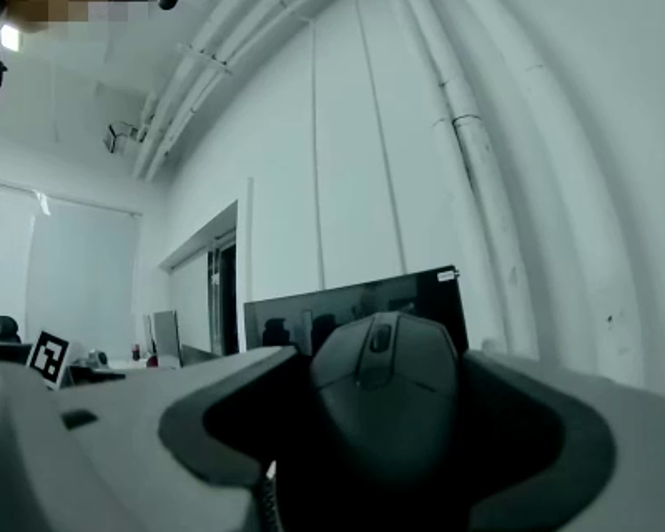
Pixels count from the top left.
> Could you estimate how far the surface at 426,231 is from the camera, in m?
Close to 0.584 m.
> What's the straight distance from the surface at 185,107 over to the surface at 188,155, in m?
Just about 0.738 m.
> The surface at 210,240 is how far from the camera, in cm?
Around 188.6 cm.
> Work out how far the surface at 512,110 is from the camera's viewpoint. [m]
Looks like 0.420 m.
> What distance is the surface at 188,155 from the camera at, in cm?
Roughly 234.0 cm.
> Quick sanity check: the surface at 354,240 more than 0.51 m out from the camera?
yes
